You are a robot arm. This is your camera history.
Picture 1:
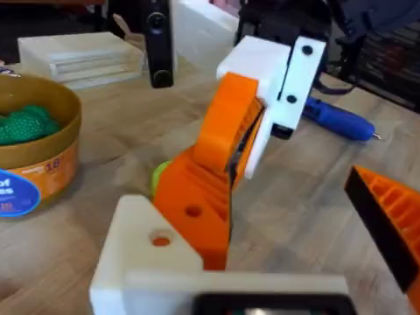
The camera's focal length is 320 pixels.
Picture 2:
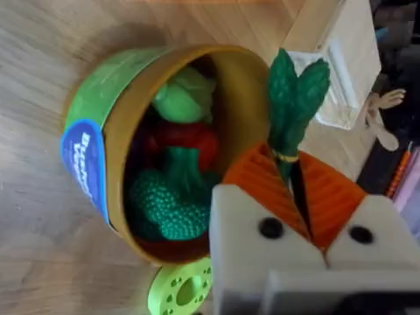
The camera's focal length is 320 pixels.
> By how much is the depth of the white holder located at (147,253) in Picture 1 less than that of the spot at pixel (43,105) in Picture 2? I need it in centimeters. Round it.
12 centimeters
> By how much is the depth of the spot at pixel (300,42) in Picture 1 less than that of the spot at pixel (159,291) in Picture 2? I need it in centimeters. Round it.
11 centimeters
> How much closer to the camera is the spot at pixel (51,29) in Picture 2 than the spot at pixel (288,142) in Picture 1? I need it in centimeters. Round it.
38 centimeters
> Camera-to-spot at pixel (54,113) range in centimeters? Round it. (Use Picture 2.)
22 centimeters
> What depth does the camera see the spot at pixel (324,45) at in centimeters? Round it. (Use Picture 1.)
22 centimeters
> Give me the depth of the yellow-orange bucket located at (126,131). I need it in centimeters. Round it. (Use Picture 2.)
15 centimeters
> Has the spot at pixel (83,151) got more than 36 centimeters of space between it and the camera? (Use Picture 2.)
no
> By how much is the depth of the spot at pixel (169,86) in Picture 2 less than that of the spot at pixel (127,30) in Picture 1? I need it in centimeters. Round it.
47 centimeters
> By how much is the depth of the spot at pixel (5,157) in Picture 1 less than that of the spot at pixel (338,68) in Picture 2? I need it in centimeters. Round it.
15 centimeters
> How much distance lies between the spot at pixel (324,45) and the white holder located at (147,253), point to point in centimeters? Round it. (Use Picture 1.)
19 centimeters
